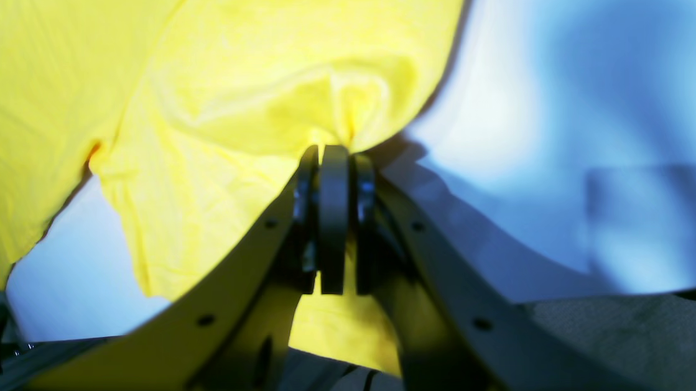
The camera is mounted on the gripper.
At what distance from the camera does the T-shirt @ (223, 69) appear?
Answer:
Approx. 5.4 inches.
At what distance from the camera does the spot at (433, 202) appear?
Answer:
Approx. 4.6 inches.
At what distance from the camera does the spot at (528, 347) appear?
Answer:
Approx. 2.1 inches.
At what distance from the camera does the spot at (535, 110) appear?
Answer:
Approx. 3.8 inches.
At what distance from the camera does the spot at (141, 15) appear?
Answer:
Approx. 6.5 inches.
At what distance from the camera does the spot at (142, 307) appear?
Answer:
Approx. 9.6 inches.
